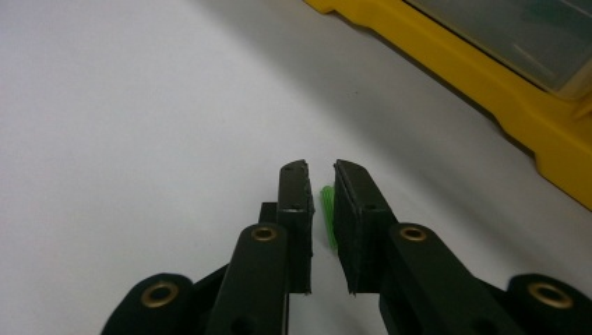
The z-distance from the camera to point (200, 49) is 0.16 m.
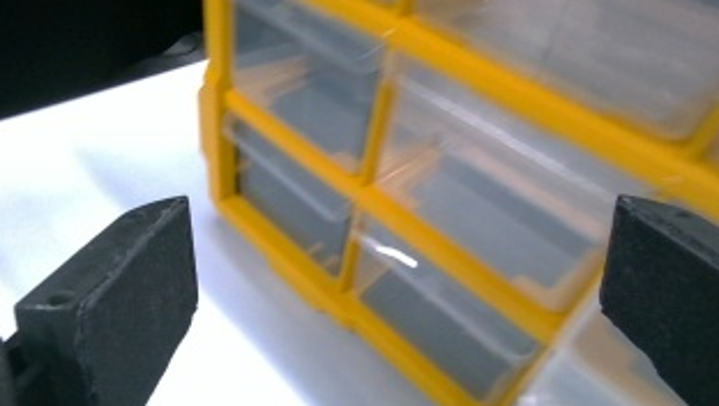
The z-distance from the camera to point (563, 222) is 0.20 m.
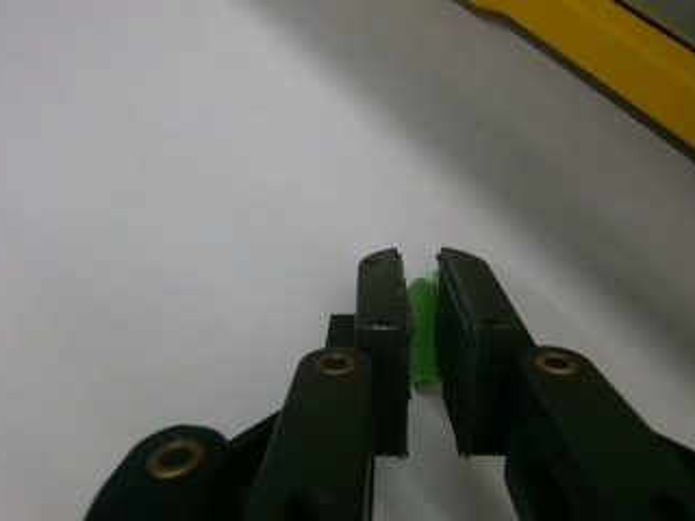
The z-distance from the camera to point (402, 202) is 0.13 m.
